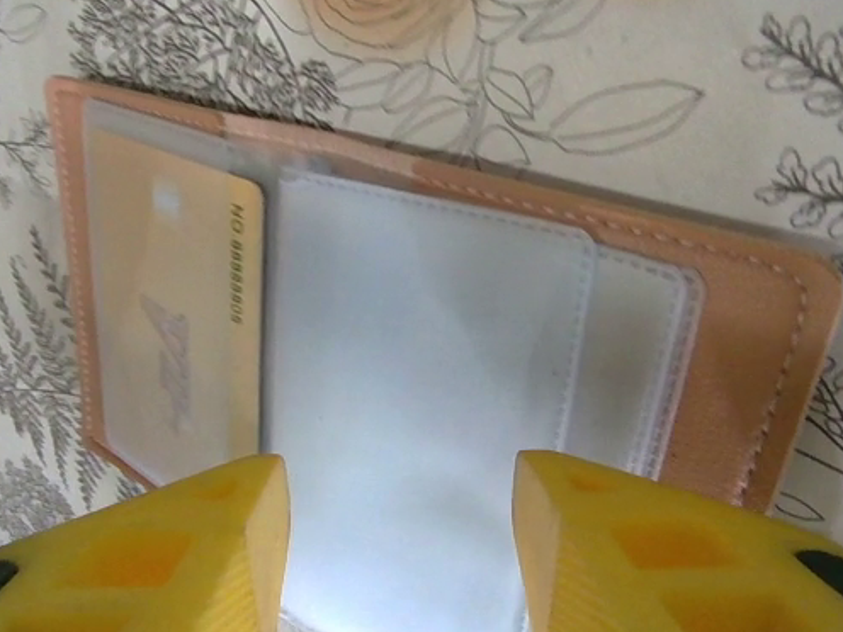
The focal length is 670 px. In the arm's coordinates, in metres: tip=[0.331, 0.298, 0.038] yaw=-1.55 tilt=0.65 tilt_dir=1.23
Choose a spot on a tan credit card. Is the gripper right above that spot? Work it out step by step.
Tan credit card: at (175, 225)
Where the gripper would land: (480, 418)
Error right in the image: about -0.075 m
Error up in the image: about 0.025 m
Image right, in the arm's axes = (cos(yaw), sin(yaw)) = (cos(-1.55), sin(-1.55)) = (0.021, -1.000)
Image up, in the arm's axes = (-sin(yaw), cos(yaw)) = (1.000, 0.021)
Move = error right * image right + error up * image up = -0.075 * (0.021, -1.000) + 0.025 * (1.000, 0.021) = (0.023, 0.076) m
Goal = tip + move = (0.331, 0.298) + (0.023, 0.076) = (0.354, 0.374) m
Length of the move = sqrt(0.023^2 + 0.076^2) = 0.079 m
Lined up (within 0.02 m)? 0.079 >= 0.02, so no
